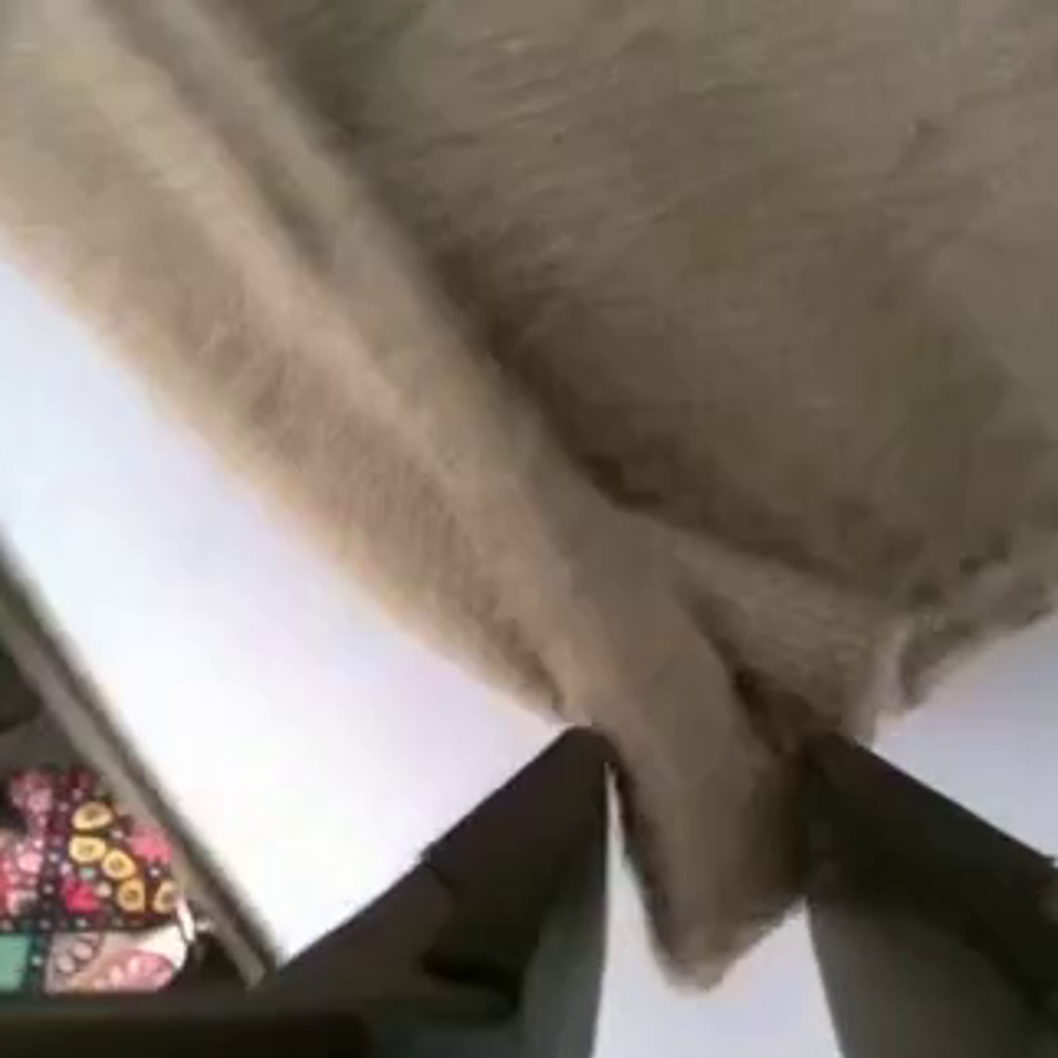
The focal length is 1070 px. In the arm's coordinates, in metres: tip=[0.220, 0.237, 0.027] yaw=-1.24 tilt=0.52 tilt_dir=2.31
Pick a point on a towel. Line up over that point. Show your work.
Towel: at (698, 773)
Where the gripper would land: (698, 776)
Gap right in the picture ≈ 0.000 m
Gap up in the picture ≈ 0.000 m
Picture right, in the arm's axes = (cos(yaw), sin(yaw)) = (cos(-1.24), sin(-1.24)) = (0.325, -0.946)
Picture up, in the arm's axes = (-sin(yaw), cos(yaw)) = (0.946, 0.325)
Move = gap right × picture right + gap up × picture up = 0.000 × (0.325, -0.946) + 0.000 × (0.946, 0.325) = (0.000, 0.000) m
Target = tip + move = (0.220, 0.237) + (0.000, 0.000) = (0.220, 0.237) m
Length of the move = √(0.000² + 0.000²) = 0.000 m
Lined up before moving (within 0.02 m)? 0.000 < 0.02, so yes
